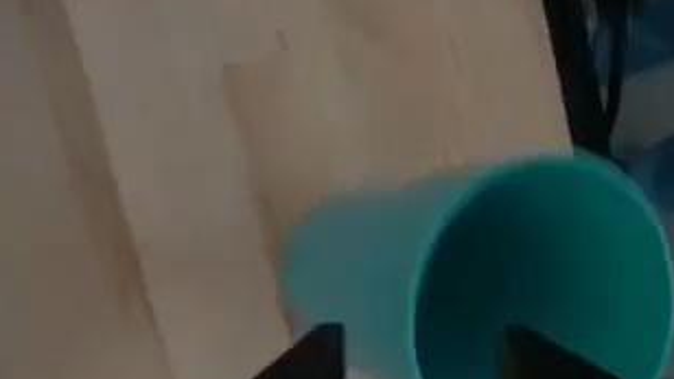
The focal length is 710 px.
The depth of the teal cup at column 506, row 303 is 9.1in.
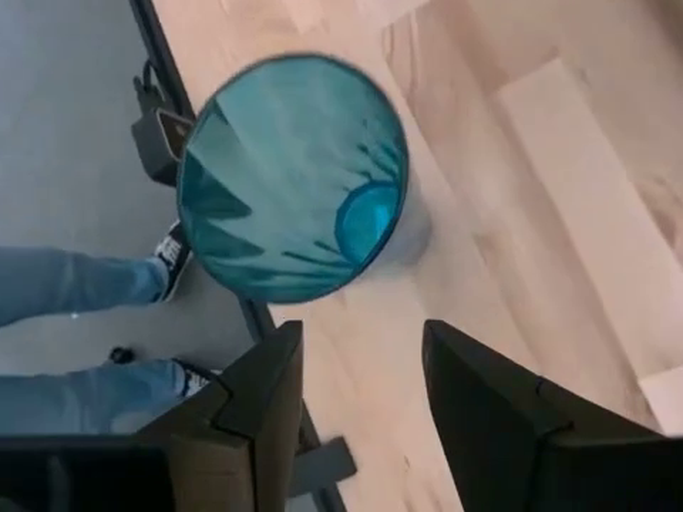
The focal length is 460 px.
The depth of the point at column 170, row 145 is 12.2in.
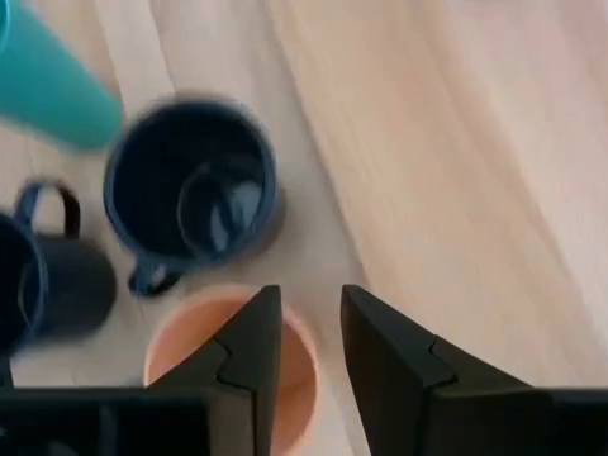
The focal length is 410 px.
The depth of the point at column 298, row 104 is 12.6in.
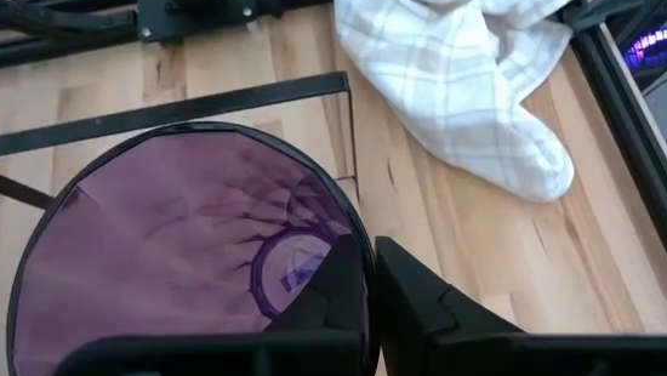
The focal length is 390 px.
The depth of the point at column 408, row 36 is 13.5in.
